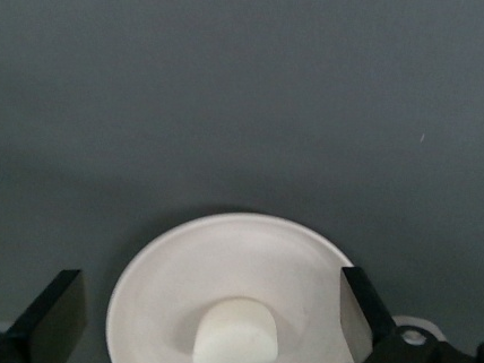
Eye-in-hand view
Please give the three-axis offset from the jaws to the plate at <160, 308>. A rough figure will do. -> left: 5 cm, down: 9 cm and forward: 17 cm
